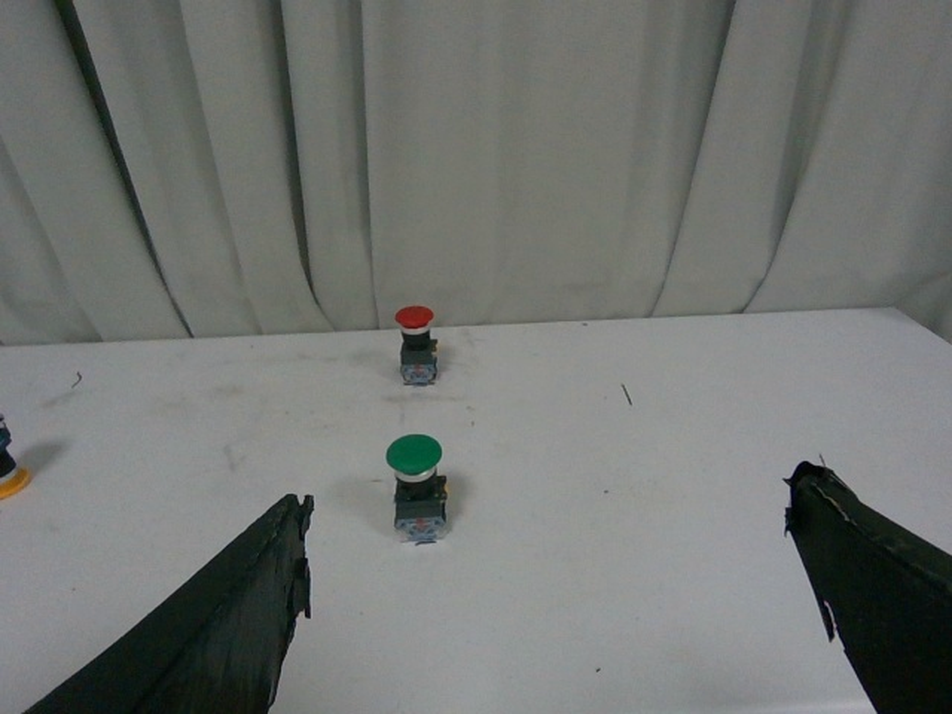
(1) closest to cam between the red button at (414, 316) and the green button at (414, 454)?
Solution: the green button
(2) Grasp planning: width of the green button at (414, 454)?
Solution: 3.7 centimetres
